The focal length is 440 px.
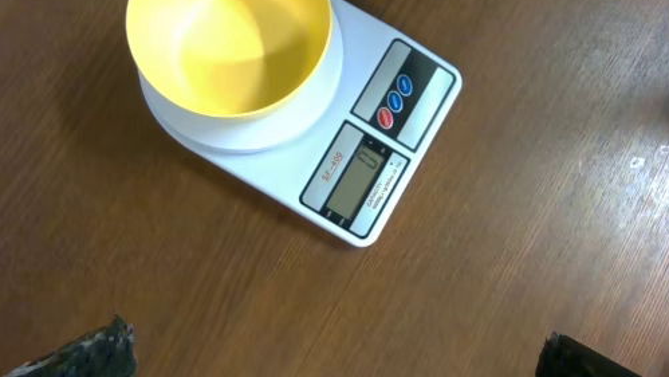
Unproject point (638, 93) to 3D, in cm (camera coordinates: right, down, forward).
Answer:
(24.4, -7.6, 34.4)

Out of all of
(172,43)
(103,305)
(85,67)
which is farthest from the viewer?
(85,67)

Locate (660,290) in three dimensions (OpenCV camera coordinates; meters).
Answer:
(0.248, 0.078, 0.321)

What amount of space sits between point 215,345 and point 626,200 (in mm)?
330

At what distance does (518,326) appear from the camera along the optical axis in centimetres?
31.5

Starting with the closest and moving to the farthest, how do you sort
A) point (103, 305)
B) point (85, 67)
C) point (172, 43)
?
point (172, 43) < point (103, 305) < point (85, 67)

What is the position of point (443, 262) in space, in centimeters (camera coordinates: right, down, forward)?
(8.1, 5.5, 32.2)

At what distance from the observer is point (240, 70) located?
0.299 metres

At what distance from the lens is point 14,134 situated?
0.332 metres

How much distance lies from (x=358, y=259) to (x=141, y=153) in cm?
18.2

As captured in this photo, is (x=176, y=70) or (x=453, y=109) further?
(x=453, y=109)

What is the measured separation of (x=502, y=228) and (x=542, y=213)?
34 mm

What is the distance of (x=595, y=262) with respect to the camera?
32.3cm

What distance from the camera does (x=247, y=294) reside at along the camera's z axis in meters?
0.316

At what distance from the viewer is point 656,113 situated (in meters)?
0.341

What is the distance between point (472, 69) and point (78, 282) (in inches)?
13.34

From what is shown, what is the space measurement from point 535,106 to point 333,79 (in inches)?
6.44

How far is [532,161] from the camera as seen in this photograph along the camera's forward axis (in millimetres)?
334

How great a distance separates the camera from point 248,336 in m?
0.312

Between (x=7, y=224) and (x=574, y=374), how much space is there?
37.5 centimetres

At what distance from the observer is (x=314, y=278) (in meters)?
0.319

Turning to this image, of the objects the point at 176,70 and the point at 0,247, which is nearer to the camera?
the point at 176,70
